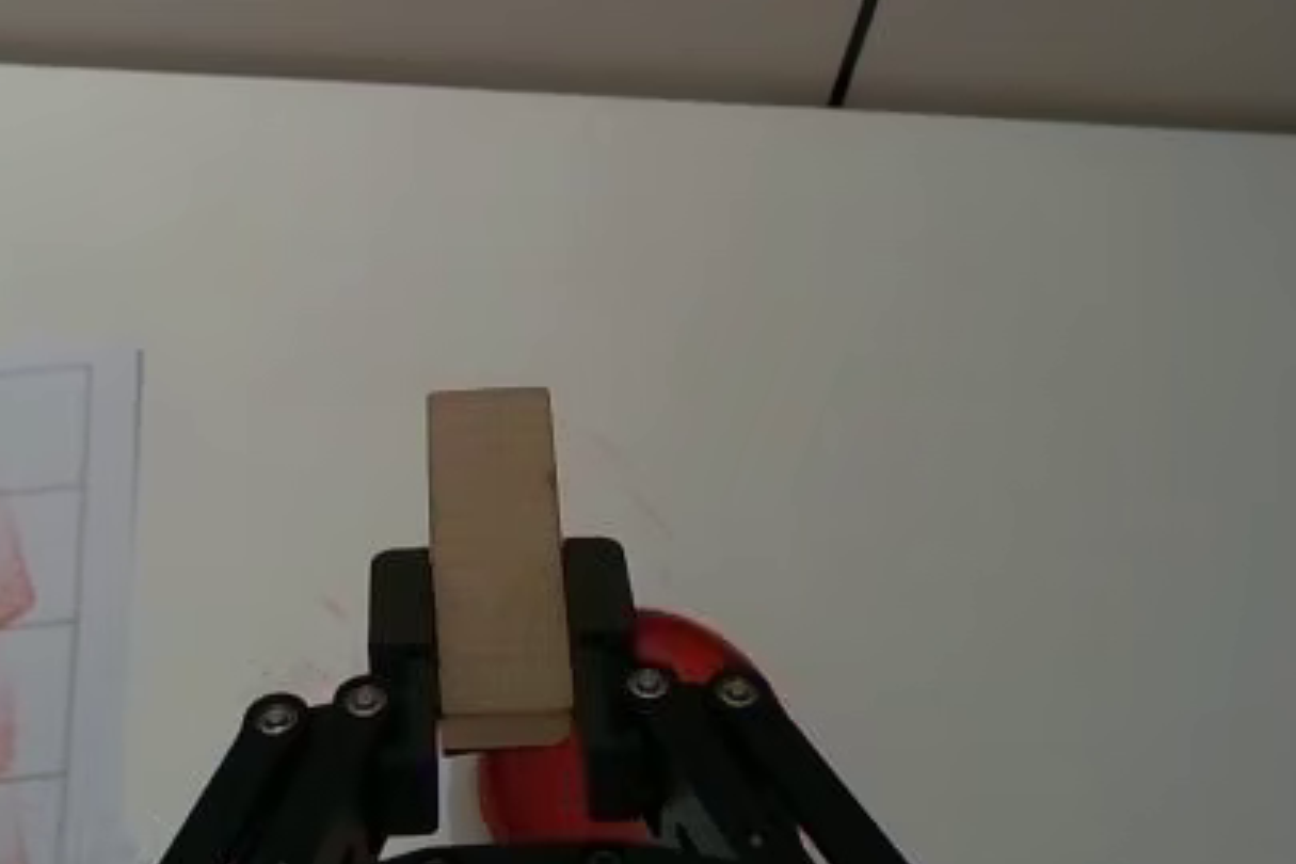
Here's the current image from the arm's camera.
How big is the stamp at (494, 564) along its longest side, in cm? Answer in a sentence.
The physical length of the stamp at (494, 564) comes to roughly 4.9 centimetres.
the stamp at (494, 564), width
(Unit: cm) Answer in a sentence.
A gripper closing on the stamp at (494, 564) needs an opening of about 1.7 centimetres.
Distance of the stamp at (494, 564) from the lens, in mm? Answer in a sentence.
Measured from the camera, the stamp at (494, 564) is 170 millimetres away.
